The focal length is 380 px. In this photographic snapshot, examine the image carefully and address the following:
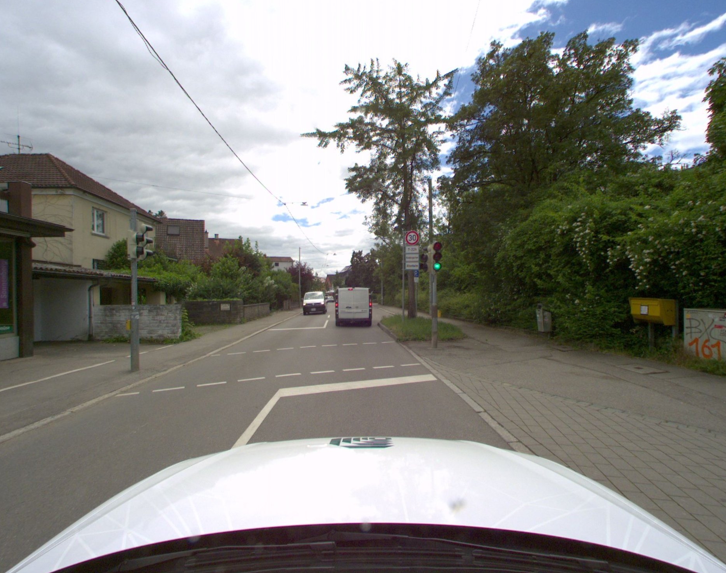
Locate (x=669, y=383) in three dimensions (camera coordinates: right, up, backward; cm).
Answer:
(528, -166, -660)

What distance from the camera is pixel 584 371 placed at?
7731 millimetres

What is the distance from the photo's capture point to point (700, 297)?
8.22 m

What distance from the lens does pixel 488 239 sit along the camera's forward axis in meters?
15.7

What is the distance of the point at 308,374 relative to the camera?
7.42 meters

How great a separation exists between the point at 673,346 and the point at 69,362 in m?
13.9

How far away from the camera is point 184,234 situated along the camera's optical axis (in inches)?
1605

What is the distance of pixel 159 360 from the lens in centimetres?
948

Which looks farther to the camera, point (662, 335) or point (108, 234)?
point (108, 234)

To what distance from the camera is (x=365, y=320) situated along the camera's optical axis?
720 inches

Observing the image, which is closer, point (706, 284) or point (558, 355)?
point (706, 284)

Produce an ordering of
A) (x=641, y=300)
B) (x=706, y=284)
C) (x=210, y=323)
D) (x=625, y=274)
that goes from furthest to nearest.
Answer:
(x=210, y=323), (x=625, y=274), (x=641, y=300), (x=706, y=284)

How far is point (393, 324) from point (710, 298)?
1041 centimetres

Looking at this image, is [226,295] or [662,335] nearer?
[662,335]

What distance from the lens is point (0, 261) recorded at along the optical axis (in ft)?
29.7

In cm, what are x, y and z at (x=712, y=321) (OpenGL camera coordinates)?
(675, -68, -746)

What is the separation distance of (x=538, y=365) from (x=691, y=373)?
2.59 m

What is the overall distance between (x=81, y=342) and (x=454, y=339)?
1285cm

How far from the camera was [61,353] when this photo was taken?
10628mm

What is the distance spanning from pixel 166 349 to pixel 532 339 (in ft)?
36.9

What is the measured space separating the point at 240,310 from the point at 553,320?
1549 centimetres

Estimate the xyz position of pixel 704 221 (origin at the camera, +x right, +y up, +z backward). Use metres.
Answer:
(6.70, 1.27, -7.60)

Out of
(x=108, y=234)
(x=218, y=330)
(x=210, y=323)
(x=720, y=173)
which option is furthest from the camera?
(x=108, y=234)
